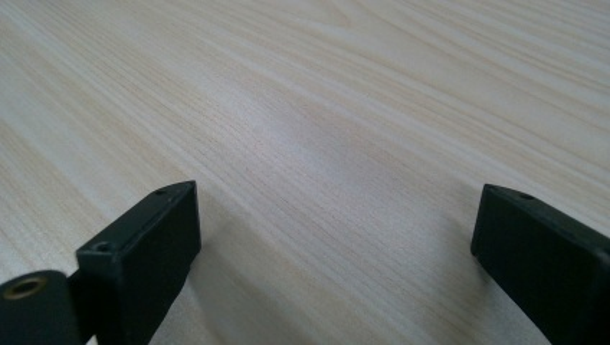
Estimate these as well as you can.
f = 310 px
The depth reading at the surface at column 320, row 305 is 9.6 centimetres.
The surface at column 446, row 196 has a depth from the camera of 11.2 centimetres.
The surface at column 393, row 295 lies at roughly 9.7 centimetres from the camera.
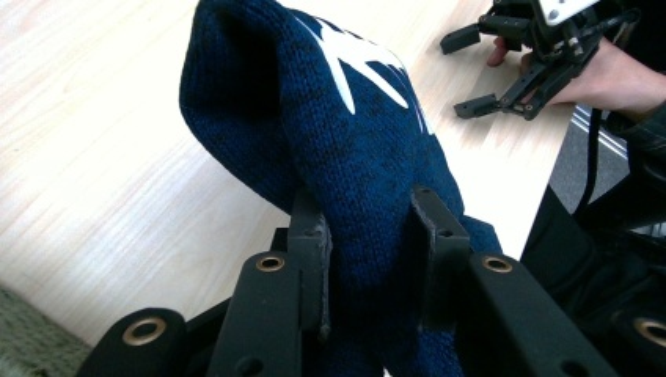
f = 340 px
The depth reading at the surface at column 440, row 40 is 39.7 centimetres.
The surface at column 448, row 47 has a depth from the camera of 37.5 centimetres.
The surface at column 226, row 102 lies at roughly 10.8 centimetres from the camera.
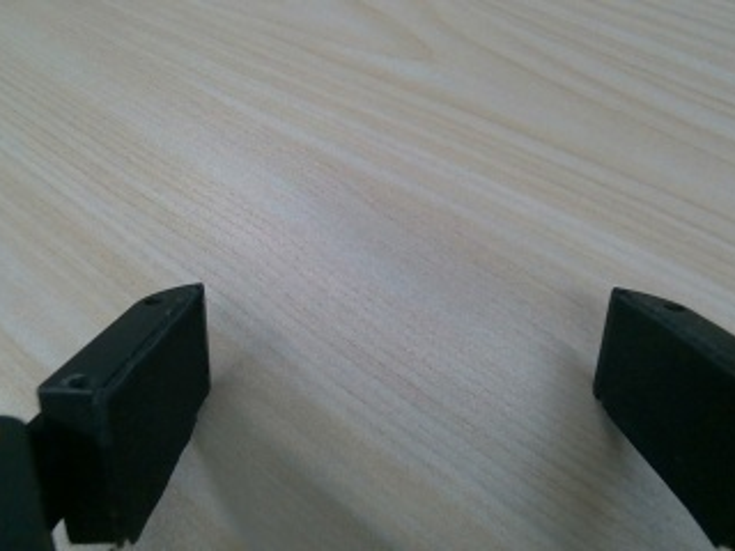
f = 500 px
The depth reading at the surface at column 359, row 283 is 11.8 centimetres.
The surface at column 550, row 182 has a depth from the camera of 13.4 centimetres.
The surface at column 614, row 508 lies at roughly 9.7 centimetres from the camera.
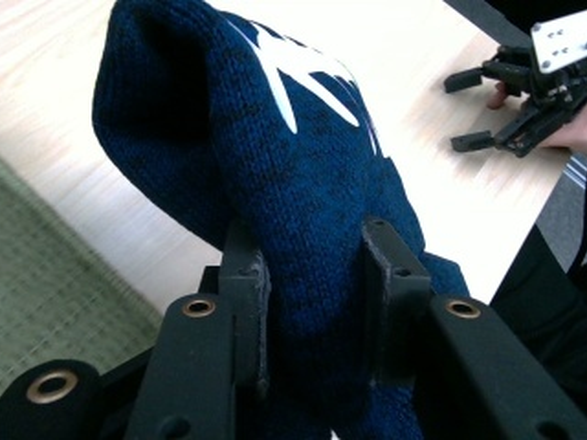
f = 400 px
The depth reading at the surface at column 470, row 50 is 53.1 centimetres.
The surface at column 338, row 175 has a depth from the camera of 10.2 centimetres.
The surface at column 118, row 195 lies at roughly 35.5 centimetres from the camera.
